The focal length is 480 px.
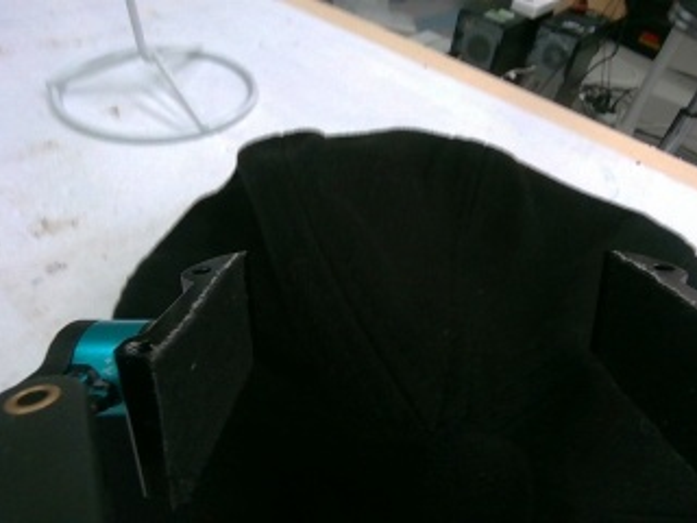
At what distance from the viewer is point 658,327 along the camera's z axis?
0.082 m

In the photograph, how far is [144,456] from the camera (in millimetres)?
65

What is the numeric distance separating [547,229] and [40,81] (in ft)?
1.174

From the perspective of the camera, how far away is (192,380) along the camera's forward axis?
2.93 inches

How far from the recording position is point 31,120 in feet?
1.026

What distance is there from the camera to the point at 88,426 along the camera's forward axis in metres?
0.053

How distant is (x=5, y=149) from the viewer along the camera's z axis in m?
0.289

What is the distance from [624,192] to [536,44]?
1.445 metres

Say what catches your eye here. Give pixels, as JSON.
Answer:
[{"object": "hat", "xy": [404, 262]}]

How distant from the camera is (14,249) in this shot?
23.7cm

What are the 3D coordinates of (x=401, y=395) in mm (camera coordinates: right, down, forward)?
(17, 41, 146)

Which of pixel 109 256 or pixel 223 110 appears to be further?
pixel 223 110

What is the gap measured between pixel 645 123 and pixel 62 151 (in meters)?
2.050

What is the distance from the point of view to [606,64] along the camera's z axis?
2.106 m

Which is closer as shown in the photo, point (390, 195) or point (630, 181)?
point (390, 195)

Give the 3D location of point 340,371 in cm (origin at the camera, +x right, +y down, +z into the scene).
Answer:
(-0.2, 3.5, 15.2)

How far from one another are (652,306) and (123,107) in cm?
34.4

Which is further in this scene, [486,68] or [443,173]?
[486,68]
